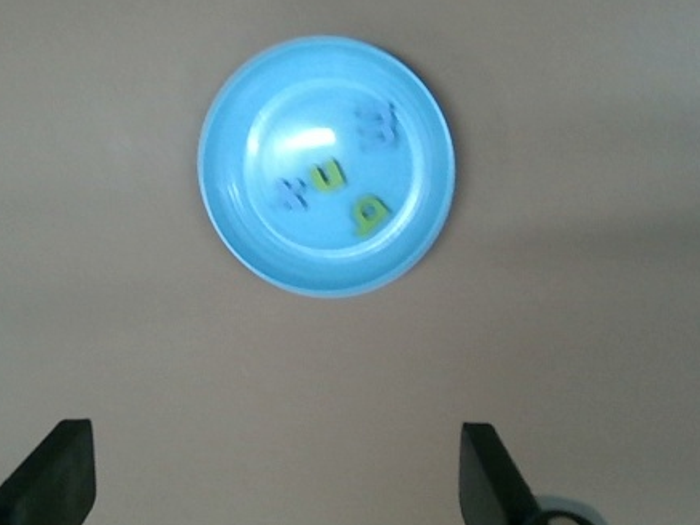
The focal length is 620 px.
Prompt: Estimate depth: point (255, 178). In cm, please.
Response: 50.4cm

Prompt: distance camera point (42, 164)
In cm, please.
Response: 53.0cm

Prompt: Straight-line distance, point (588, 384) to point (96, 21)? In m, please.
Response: 0.503m

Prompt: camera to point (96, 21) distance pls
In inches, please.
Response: 19.6in

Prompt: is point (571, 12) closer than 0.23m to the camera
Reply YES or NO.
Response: NO

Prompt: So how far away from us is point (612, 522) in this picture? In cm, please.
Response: 53.8cm

